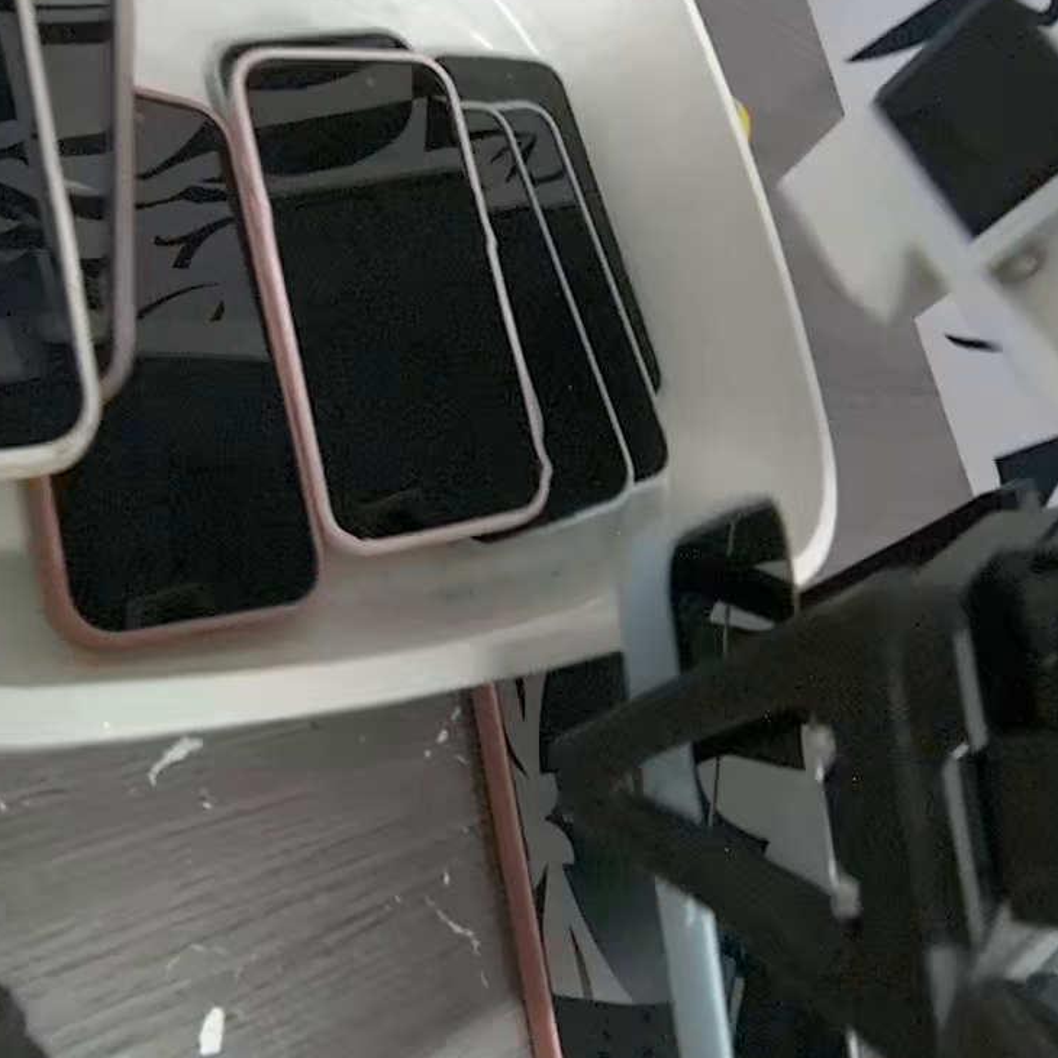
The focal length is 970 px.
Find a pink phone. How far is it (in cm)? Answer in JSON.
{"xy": [364, 207], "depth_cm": 30.4}
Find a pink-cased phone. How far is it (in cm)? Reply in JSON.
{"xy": [258, 57], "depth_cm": 29.7}
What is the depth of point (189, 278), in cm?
26.6
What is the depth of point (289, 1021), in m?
0.243
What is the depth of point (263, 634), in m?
0.257
